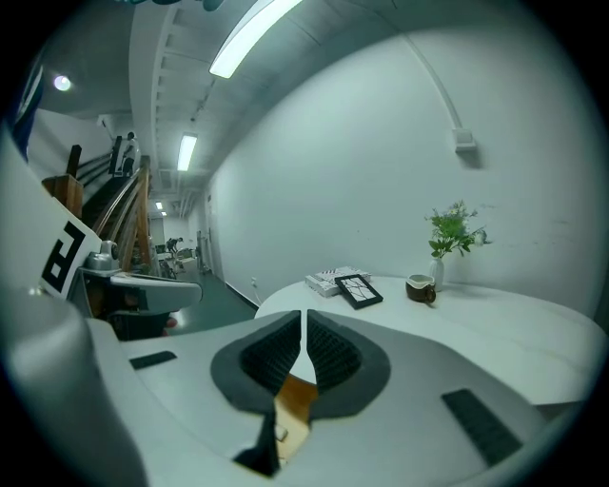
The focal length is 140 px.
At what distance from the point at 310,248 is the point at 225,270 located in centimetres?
206.6

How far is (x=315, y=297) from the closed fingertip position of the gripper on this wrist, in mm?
433

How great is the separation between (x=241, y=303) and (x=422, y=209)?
218.8cm

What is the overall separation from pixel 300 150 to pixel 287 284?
1.03m

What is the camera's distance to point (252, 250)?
4.919 ft

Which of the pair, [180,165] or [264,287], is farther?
[180,165]

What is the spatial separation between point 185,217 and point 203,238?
1.28 metres

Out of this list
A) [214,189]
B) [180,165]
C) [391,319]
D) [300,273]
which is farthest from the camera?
[214,189]

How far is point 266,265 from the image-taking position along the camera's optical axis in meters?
1.34

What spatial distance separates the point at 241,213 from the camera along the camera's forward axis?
5.267ft

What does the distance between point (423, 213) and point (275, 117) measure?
136.1 cm

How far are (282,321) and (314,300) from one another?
0.43 m

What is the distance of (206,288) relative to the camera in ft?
7.50

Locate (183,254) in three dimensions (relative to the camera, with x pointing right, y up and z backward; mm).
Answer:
(-3578, -403, -3479)

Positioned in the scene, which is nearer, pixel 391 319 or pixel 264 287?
pixel 391 319

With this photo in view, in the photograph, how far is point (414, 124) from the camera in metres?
0.45

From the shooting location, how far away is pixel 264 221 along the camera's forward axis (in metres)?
1.28

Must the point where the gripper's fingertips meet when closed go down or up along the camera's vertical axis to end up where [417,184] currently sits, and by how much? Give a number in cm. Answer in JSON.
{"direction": "up", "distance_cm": 29.6}

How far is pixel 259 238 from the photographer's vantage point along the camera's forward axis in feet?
4.50

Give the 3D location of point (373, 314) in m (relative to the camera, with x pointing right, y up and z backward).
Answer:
(0.198, -0.213, -0.367)

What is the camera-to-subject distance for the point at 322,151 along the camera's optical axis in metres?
0.79

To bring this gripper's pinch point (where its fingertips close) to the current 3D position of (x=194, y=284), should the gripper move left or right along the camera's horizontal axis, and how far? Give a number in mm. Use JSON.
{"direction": "left", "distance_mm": 130}

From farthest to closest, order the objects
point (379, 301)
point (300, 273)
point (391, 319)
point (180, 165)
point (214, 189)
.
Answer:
point (214, 189) → point (180, 165) → point (300, 273) → point (379, 301) → point (391, 319)

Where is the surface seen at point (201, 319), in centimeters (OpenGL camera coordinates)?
(-126.5, -95.8, -140.3)

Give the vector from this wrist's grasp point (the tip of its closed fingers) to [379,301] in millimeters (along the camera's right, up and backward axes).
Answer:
(249, -144, -312)

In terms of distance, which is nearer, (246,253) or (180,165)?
(246,253)

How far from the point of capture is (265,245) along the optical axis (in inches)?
51.81
